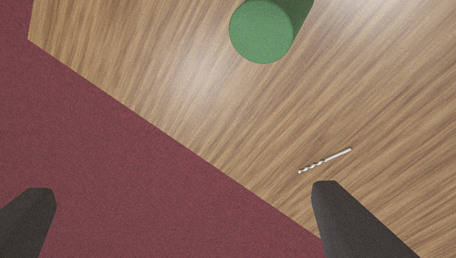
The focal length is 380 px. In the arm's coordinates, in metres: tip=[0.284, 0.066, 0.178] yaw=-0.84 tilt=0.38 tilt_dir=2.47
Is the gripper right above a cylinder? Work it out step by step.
Cylinder: at (266, 28)
Where the gripper would land: (272, 52)
Error right in the image ~ -0.005 m
Error up in the image ~ 0.014 m
Image right, in the arm's axes = (cos(yaw), sin(yaw)) = (cos(-0.84), sin(-0.84)) = (0.667, -0.745)
Image up, in the arm's axes = (-sin(yaw), cos(yaw)) = (0.745, 0.667)
Move = error right * image right + error up * image up = -0.005 * (0.667, -0.745) + 0.014 * (0.745, 0.667) = (0.007, 0.013) m
New position = tip + move = (0.284, 0.066) + (0.007, 0.013) = (0.291, 0.079) m
Distance to move = sqrt(0.007**2 + 0.013**2) = 0.015 m
Lined up (within 0.02 m)? 0.015 < 0.02, so yes
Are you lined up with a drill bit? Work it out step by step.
Drill bit: at (327, 159)
Where the gripper would land: (272, 52)
Error right in the image ~ 0.039 m
Error up in the image ~ -0.122 m
Image right, in the arm's axes = (cos(yaw), sin(yaw)) = (cos(-0.84), sin(-0.84)) = (0.667, -0.745)
Image up, in the arm's axes = (-sin(yaw), cos(yaw)) = (0.745, 0.667)
Move = error right * image right + error up * image up = 0.039 * (0.667, -0.745) + (-0.122) * (0.745, 0.667) = (-0.065, -0.110) m
New position = tip + move = (0.284, 0.066) + (-0.065, -0.110) = (0.219, -0.044) m
Distance to move = sqrt((-0.065)**2 + (-0.110)**2) = 0.128 m
Lined up (within 0.02 m)? 0.128 >= 0.02, so no
